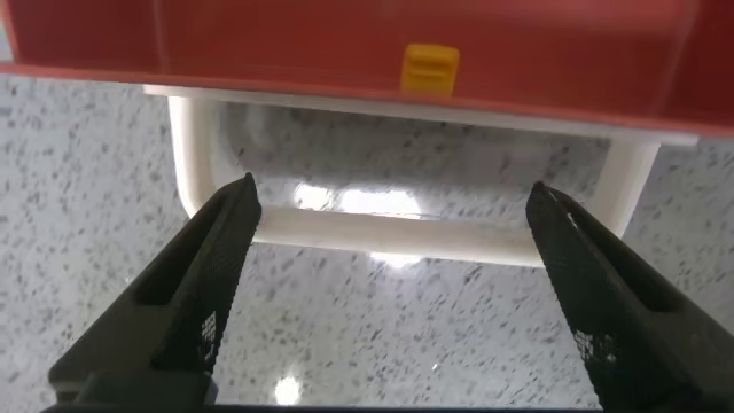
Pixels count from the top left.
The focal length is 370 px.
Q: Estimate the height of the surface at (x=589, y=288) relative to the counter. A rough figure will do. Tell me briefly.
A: Its height is 77 millimeters.
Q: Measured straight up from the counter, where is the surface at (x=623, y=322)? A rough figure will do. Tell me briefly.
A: It's 91 millimeters up.
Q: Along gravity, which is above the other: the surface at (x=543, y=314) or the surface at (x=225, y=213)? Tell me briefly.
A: The surface at (x=225, y=213) is higher.
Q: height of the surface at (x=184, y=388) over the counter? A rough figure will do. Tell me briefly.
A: Its height is 110 millimeters.
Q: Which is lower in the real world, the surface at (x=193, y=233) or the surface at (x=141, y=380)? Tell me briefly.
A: It's the surface at (x=193, y=233).
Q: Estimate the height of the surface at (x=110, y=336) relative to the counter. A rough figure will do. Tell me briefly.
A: It's 100 millimeters up.
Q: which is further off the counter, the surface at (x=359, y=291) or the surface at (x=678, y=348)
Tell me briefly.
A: The surface at (x=678, y=348) is higher.
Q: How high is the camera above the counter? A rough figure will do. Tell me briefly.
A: The camera is at 155 millimeters.
